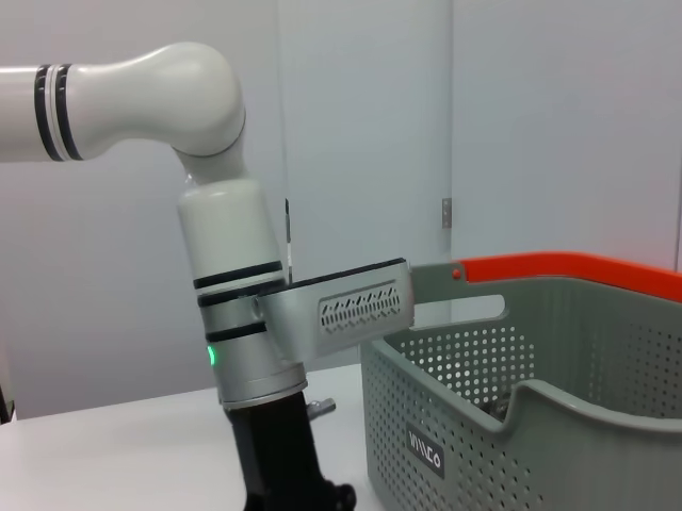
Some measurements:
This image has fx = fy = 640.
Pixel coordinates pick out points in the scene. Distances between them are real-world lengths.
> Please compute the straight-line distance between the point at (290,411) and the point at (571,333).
14.4 inches
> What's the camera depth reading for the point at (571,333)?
26.3 inches
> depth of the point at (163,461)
25.9 inches
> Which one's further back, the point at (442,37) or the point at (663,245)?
The point at (442,37)
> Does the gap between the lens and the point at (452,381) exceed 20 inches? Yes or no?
Yes
